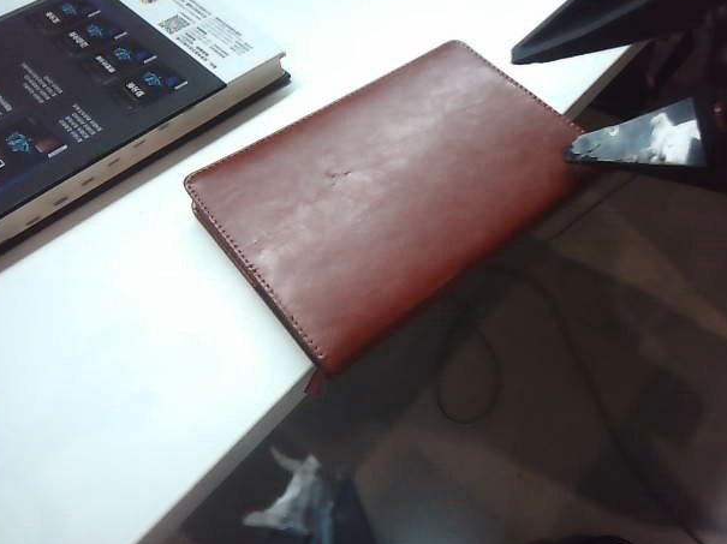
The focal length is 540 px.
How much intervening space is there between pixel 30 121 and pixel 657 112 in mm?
363

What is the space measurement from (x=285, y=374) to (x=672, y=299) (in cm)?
110.8

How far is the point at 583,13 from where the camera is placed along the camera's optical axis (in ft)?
0.76

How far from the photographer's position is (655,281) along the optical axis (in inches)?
45.85

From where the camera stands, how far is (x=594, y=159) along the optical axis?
0.29 m

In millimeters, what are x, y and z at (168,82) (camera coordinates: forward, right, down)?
(358, -126, -123)

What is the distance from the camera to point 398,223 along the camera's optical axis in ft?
0.98

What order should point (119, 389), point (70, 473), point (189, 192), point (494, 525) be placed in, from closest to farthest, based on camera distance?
point (70, 473) → point (119, 389) → point (189, 192) → point (494, 525)

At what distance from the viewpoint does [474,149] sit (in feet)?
1.08

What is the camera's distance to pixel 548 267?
1184mm

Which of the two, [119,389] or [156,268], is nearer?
[119,389]

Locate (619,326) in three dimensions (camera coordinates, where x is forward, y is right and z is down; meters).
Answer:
(1.111, 0.526, 0.111)

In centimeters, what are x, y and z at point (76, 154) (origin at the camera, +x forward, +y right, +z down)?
(32.8, -16.8, -6.9)

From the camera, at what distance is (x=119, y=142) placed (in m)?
0.33

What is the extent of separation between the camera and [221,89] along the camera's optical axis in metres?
0.36

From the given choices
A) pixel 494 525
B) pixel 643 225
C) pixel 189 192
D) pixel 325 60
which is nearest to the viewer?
pixel 189 192

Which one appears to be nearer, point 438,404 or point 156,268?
point 156,268

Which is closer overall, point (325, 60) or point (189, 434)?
point (189, 434)

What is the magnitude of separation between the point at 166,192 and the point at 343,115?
0.12 metres

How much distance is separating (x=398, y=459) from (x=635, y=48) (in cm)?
76.8

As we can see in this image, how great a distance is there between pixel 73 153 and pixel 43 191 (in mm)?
30

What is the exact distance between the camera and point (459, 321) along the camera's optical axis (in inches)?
44.01

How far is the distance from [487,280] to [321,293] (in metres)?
0.93
